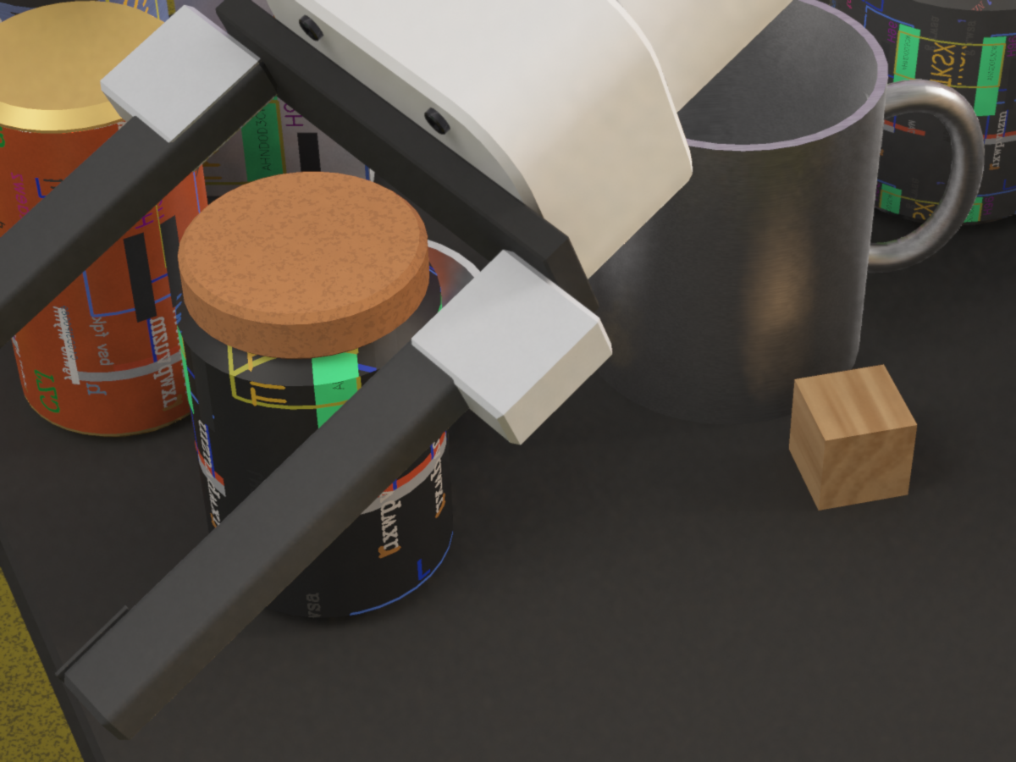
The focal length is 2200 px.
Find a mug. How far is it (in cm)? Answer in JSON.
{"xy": [773, 224], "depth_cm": 63.8}
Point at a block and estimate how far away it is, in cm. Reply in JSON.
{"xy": [852, 437], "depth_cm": 64.1}
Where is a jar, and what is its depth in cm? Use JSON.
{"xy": [297, 351], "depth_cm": 56.1}
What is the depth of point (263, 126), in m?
0.764
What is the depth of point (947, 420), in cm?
68.7
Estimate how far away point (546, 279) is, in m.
0.361
